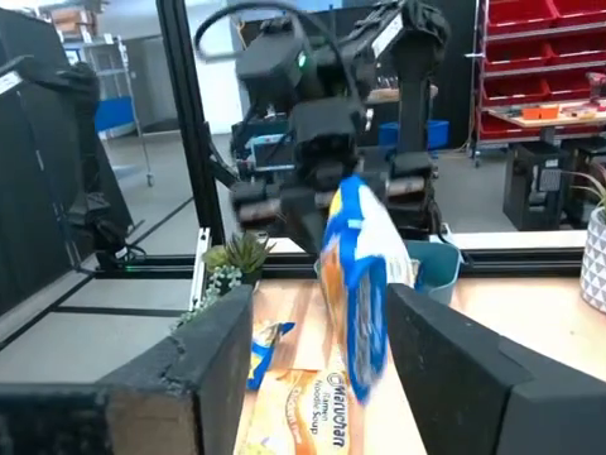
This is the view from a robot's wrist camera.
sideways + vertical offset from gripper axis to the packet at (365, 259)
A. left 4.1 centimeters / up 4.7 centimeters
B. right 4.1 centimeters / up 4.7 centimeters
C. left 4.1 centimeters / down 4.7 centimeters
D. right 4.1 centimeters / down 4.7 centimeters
D
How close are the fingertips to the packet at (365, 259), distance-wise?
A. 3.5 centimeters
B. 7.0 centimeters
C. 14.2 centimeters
C
